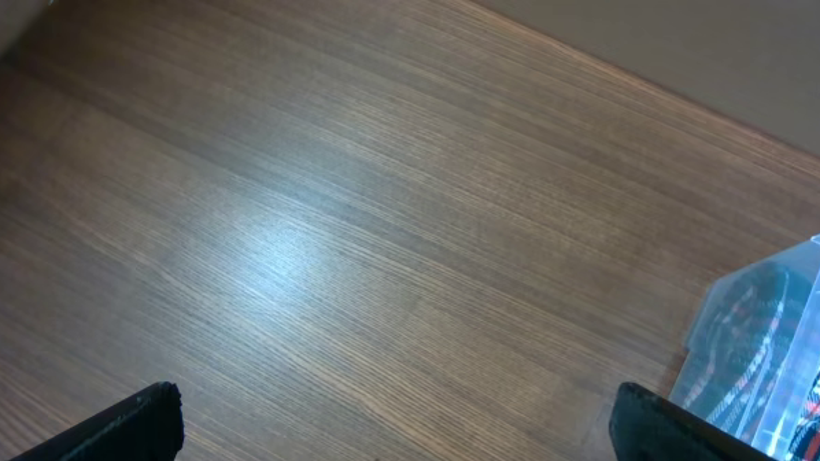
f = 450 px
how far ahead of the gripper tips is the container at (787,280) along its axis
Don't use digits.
One hundred sixty-one millimetres.

